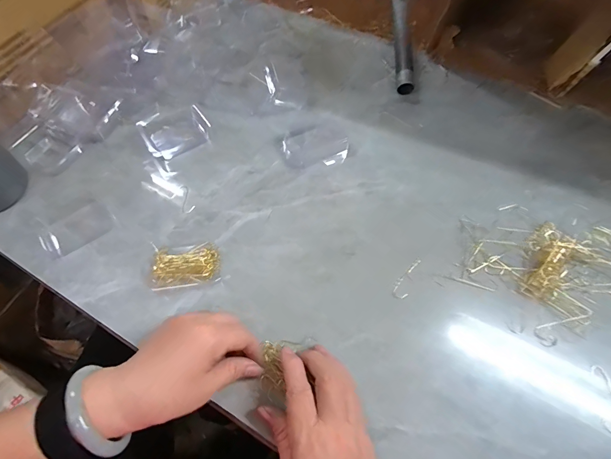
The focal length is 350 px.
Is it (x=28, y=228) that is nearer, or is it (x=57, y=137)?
(x=28, y=228)

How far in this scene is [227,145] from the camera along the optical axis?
46.8cm

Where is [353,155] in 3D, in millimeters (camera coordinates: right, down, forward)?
(62, -98, 470)

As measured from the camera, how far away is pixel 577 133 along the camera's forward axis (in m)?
0.51

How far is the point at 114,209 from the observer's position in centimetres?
40.6

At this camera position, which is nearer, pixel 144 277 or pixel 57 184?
pixel 144 277

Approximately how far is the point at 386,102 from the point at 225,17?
0.32 m

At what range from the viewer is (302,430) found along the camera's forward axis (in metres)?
0.26

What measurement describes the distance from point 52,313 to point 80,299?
16.27 inches

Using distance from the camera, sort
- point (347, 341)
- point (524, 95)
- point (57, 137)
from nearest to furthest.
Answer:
point (347, 341)
point (57, 137)
point (524, 95)

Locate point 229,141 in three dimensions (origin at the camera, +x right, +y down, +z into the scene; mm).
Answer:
(-107, -122, 473)

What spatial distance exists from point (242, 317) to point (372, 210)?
0.20 meters

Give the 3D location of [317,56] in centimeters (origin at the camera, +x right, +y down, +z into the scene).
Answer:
(1.8, -28.5, 57.8)

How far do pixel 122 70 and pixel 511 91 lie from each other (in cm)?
57.5

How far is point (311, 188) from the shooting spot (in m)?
0.44

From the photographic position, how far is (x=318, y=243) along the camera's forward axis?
400 mm

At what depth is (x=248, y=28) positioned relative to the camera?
59.3cm

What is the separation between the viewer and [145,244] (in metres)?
0.38

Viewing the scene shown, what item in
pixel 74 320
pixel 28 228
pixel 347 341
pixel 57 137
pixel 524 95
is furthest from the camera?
pixel 74 320

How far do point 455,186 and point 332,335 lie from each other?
0.24 metres

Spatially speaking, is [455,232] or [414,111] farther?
[414,111]

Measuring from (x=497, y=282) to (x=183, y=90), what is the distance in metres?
0.49

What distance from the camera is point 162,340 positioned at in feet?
0.88
